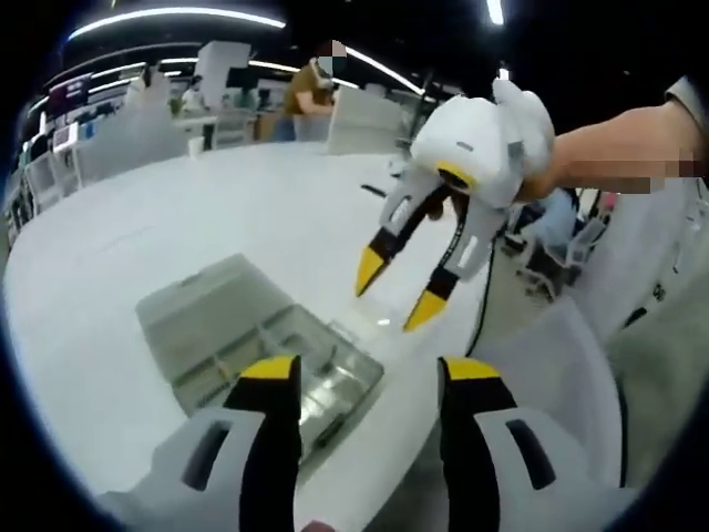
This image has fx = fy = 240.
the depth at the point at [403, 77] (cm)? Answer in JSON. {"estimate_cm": 355.6}
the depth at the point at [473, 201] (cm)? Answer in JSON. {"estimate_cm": 16.1}
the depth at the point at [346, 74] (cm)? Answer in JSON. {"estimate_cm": 350.9}
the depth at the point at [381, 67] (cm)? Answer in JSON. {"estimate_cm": 339.8}
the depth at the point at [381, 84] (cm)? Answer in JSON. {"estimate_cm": 386.7}
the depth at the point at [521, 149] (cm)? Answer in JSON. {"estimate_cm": 9.6}
